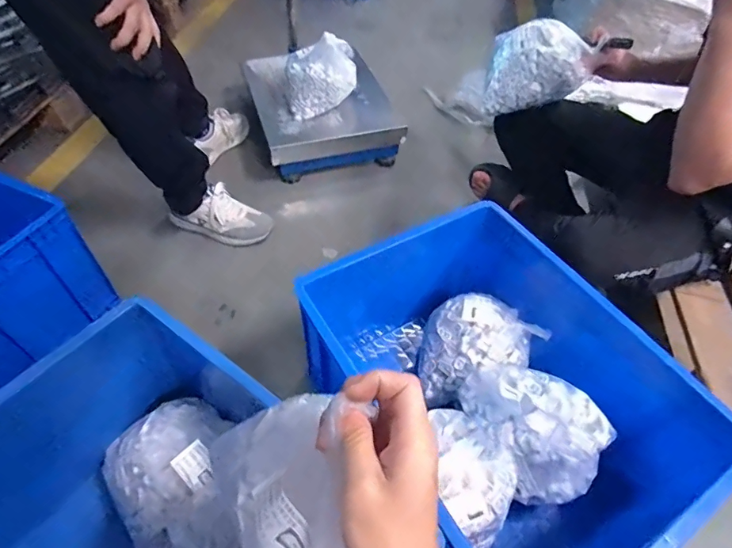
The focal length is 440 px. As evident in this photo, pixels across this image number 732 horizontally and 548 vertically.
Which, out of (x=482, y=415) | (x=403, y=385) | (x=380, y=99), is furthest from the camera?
(x=380, y=99)

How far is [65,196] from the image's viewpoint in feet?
3.854

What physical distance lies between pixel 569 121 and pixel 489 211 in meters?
0.507

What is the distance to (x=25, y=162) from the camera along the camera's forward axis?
130.7cm

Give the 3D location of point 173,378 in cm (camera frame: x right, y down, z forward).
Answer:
(-35.2, 19.1, 80.6)

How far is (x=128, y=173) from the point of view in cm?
121.9

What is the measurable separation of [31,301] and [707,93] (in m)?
1.135

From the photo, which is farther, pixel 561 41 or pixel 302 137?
pixel 302 137

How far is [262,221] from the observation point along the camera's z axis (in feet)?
3.518

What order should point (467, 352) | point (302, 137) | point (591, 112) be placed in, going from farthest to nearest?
point (302, 137), point (591, 112), point (467, 352)

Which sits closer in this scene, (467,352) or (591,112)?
(467,352)

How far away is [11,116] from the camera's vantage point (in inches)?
43.46

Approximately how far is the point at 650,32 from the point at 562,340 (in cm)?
122.6

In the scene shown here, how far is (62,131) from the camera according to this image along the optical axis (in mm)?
1334

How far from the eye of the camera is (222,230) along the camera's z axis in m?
1.068

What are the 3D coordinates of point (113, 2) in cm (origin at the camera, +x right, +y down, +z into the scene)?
(-39.4, -42.4, 69.0)

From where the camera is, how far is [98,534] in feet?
2.277

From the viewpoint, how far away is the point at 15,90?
3.583 feet

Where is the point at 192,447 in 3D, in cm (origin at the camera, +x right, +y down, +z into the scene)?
(-26.4, 26.6, 67.5)

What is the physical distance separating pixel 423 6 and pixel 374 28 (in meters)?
0.268

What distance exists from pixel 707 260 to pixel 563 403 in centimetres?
43.5

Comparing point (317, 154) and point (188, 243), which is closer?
point (188, 243)

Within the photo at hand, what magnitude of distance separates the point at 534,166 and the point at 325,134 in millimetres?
579
